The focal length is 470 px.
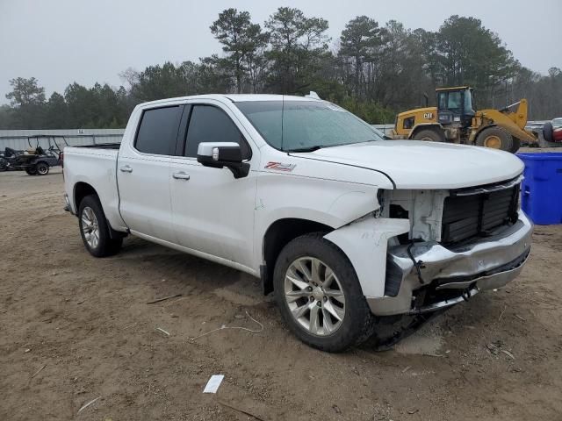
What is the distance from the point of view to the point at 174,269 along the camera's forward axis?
5520mm

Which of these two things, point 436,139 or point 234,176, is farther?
point 436,139

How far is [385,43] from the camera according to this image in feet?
188

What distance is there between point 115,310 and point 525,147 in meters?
28.0

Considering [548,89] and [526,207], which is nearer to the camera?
[526,207]

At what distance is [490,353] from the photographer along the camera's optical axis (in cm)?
342

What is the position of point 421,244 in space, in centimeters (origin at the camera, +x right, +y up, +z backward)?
(89, -21, -296)

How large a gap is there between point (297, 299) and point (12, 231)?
656cm

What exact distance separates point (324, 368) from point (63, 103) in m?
58.6

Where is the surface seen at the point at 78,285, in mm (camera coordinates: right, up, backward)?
(-2193, -813, -5102)

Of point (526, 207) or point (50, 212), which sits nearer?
point (526, 207)

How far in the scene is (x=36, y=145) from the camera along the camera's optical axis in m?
29.9

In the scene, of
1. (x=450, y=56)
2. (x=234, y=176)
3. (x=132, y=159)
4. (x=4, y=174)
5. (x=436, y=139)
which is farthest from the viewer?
(x=450, y=56)

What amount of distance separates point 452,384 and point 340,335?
2.54ft

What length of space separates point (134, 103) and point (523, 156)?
167 feet

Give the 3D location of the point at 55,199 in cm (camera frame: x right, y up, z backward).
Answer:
(-572, 28, -1195)

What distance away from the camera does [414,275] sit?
285 centimetres

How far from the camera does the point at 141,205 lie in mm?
4977

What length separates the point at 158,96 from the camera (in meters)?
50.3

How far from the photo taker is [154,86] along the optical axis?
5081cm

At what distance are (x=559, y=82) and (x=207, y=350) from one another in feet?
257

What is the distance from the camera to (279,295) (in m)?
3.61

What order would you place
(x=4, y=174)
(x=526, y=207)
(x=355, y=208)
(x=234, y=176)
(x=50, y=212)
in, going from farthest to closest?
(x=4, y=174)
(x=50, y=212)
(x=526, y=207)
(x=234, y=176)
(x=355, y=208)
